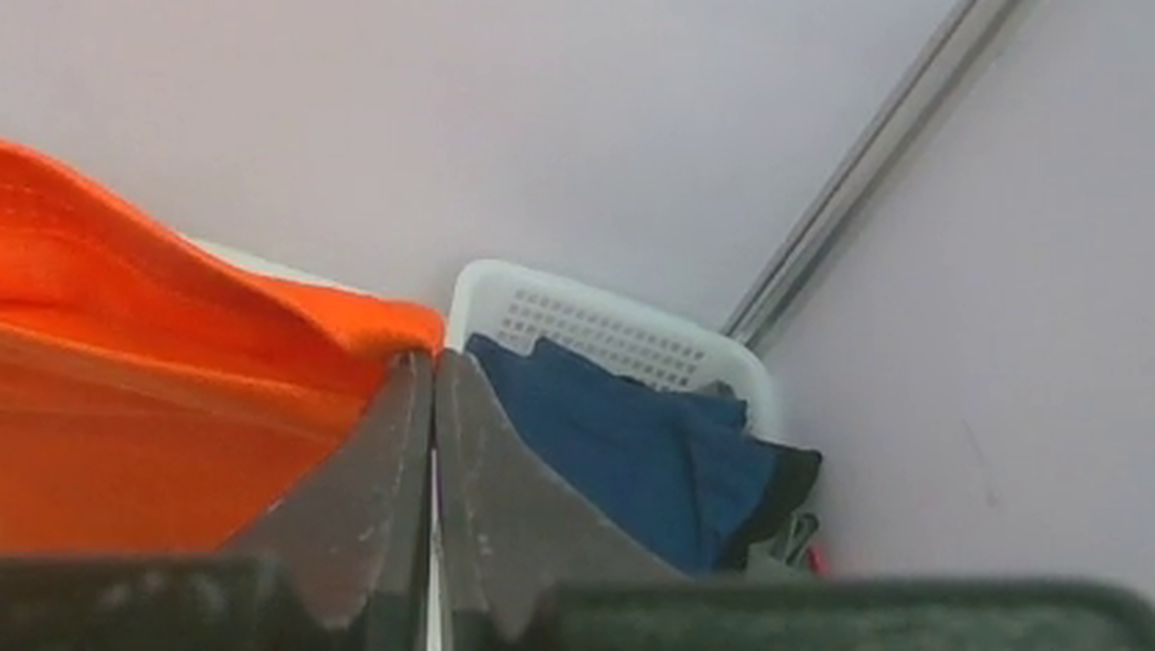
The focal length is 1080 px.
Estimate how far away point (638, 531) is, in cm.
69.7
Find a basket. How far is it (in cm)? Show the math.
Location: (516, 304)
Edge pixels: (456, 297), (773, 390)
Span in the image = √((773 − 456)² + (390 − 297)²) = 330 px
True span ≈ 26.2 cm
Depth = focal length × true span ÷ span in the image = 1080 × 26.2 ÷ 330 = 85.7 cm
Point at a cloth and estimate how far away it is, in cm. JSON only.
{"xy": [662, 462], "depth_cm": 73.5}
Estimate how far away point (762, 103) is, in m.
0.75
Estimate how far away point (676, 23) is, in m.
0.72
